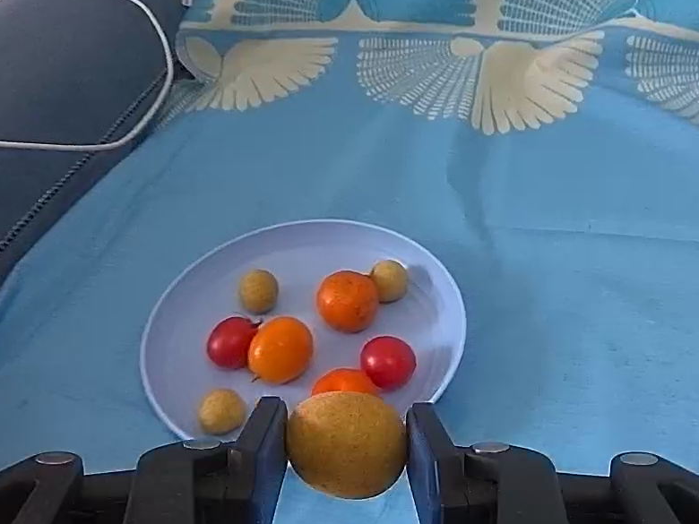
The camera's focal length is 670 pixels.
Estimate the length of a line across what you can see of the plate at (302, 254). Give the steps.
Physical size ≈ 19.4 cm
Opposite edges: (141, 341), (464, 305)
Size in the image = √((464 − 141)² + (341 − 305)²) = 325 px
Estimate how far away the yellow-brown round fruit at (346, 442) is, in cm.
13.1
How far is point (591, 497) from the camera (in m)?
0.088
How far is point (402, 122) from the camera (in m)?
0.562
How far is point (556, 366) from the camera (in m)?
0.371
